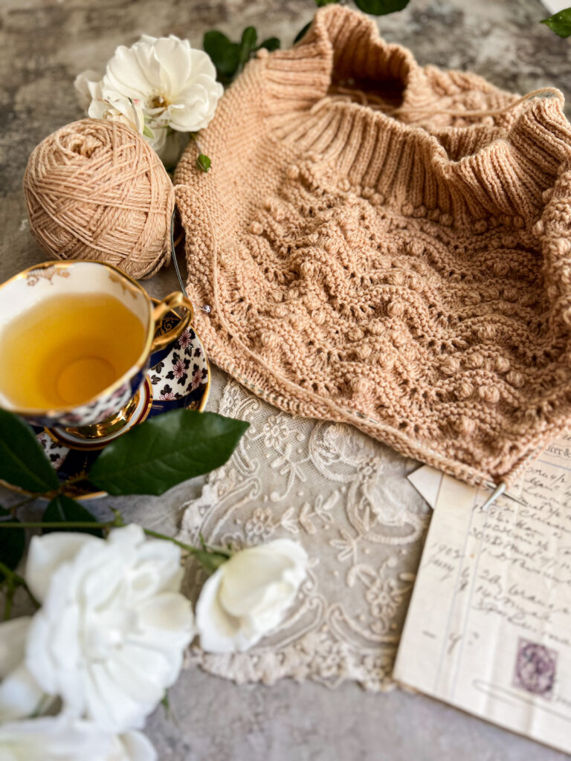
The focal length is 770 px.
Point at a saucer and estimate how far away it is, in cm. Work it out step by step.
Location: (155, 397)
Opposite edges: (18, 490), (202, 348)
Size in the image = sqrt((202 - 18)^2 + (490 - 348)^2) = 232 px
Physical size ≈ 11.9 cm
Depth = focal length * physical size / size in the image = 770 * 11.9 / 232 = 39.5 cm
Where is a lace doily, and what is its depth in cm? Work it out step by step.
Location: (331, 532)
Opposite edges: (236, 383), (366, 687)
Size in the image = sqrt((366 - 236)^2 + (687 - 383)^2) = 331 px
Physical size ≈ 15.7 cm
Depth = focal length * physical size / size in the image = 770 * 15.7 / 331 = 36.5 cm
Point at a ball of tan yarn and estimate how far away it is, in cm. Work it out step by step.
Location: (99, 196)
Opposite edges: (43, 140), (166, 263)
Size in the image = sqrt((166 - 43)^2 + (263 - 140)^2) = 174 px
Physical size ≈ 8.9 cm
Depth = focal length * physical size / size in the image = 770 * 8.9 / 174 = 39.4 cm
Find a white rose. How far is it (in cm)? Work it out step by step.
Location: (107, 623)
Opposite edges: (98, 539), (117, 730)
Size in the image = sqrt((117 - 98)^2 + (730 - 539)^2) = 192 px
Physical size ≈ 7.4 cm
Depth = focal length * physical size / size in the image = 770 * 7.4 / 192 = 29.7 cm
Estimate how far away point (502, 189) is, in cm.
41.7
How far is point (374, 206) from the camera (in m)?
0.453
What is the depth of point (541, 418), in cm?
36.9
